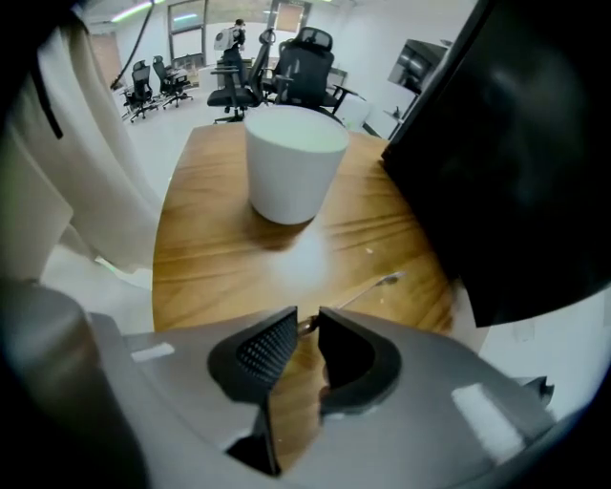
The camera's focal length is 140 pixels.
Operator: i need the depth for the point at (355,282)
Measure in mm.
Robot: 144 mm
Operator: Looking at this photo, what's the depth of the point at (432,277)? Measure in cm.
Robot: 17.1 cm
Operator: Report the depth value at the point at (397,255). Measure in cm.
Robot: 17.2 cm
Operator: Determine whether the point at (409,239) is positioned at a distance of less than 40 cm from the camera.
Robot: yep
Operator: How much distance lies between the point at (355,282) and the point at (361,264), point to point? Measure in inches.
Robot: 0.9 in
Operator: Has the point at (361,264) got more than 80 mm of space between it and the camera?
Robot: yep
